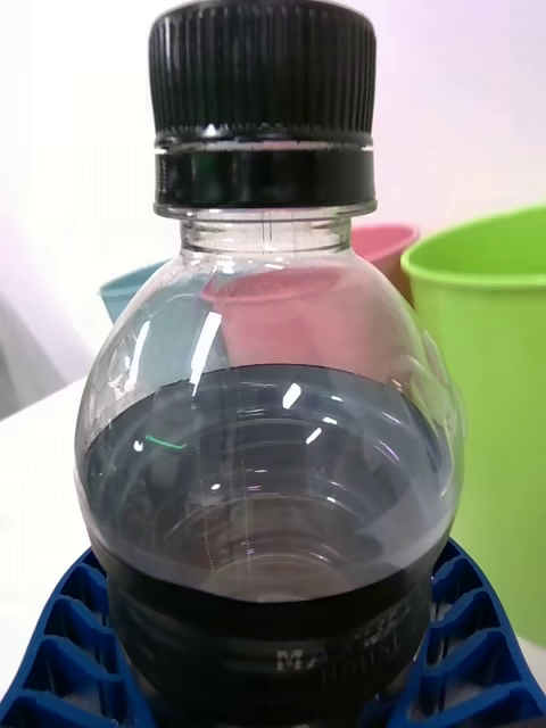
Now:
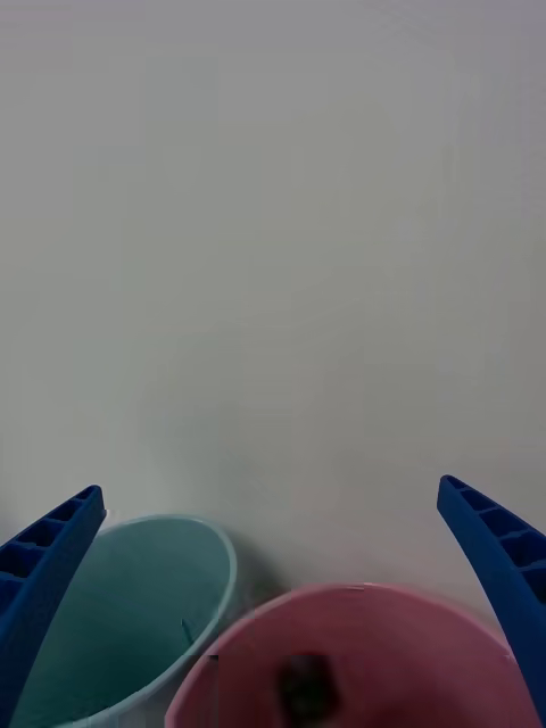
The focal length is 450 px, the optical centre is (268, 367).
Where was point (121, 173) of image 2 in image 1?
out of view
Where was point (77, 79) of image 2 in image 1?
out of view
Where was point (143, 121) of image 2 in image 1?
out of view
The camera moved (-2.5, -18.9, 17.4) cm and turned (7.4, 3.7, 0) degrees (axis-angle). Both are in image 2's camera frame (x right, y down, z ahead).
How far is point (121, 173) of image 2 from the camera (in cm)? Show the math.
Match in image 1: out of view, so can't triangulate
Estimated depth ≈ 28.5 cm
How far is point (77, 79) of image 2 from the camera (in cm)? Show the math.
Match in image 1: out of view, so can't triangulate
Estimated depth ≈ 28.0 cm
